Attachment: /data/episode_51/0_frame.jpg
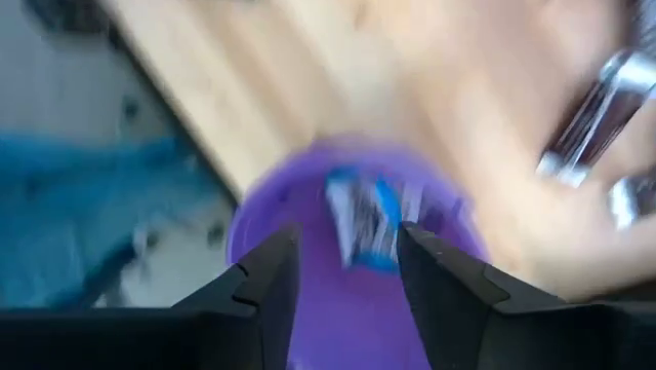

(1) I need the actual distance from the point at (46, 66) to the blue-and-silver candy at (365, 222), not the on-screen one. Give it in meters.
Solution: 1.780
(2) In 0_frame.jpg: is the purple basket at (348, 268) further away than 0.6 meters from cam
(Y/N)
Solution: N
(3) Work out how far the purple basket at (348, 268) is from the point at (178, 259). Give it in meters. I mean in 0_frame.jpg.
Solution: 1.408
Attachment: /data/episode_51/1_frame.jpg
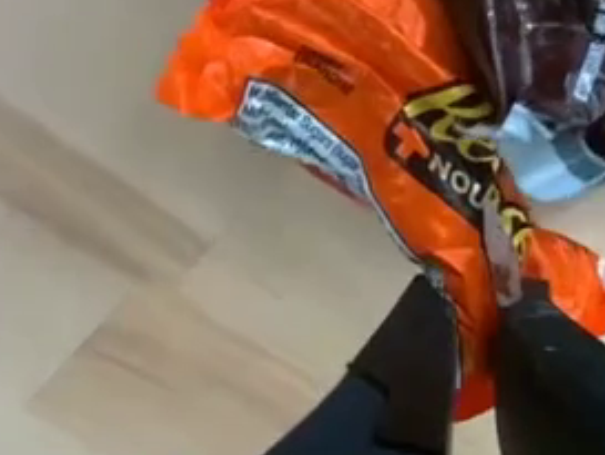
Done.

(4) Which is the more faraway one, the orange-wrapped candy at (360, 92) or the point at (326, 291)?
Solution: point at (326, 291)
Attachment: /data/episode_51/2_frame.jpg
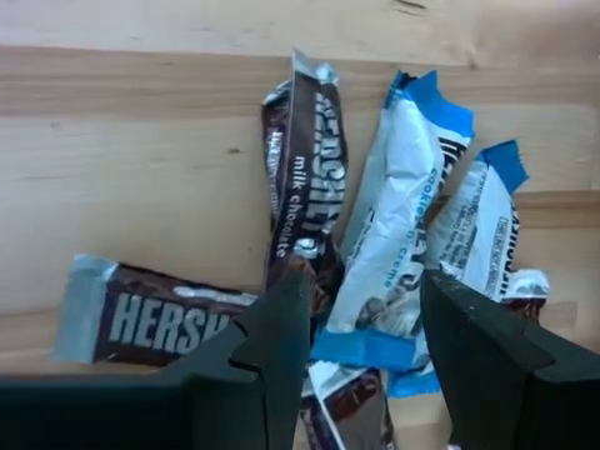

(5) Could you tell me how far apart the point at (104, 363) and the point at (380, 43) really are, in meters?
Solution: 0.132
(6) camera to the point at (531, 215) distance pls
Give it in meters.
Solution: 0.142
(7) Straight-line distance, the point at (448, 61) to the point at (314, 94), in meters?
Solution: 0.049
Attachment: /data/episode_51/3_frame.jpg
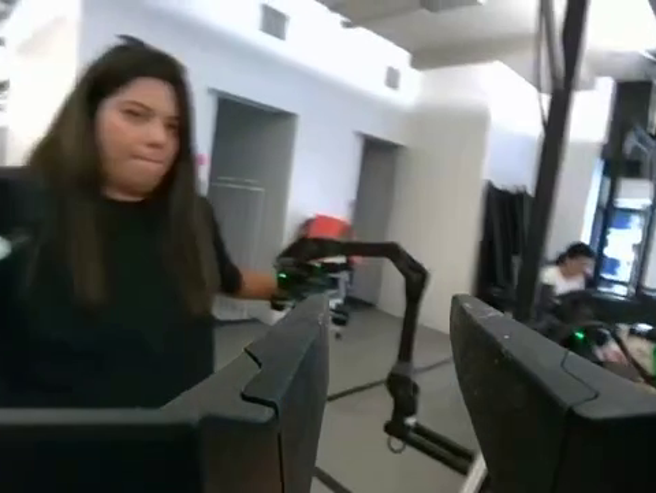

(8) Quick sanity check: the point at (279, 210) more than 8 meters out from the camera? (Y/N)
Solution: N
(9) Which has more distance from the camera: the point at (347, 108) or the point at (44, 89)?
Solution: point at (347, 108)
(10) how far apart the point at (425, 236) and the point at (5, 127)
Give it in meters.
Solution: 3.752
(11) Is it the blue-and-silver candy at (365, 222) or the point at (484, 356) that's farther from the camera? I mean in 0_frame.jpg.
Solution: blue-and-silver candy at (365, 222)
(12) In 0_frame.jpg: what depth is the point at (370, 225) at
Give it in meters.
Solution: 0.265
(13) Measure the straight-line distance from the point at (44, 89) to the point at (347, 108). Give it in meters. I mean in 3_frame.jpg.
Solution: 2.494
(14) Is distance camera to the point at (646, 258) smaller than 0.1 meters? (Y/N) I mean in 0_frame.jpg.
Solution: N
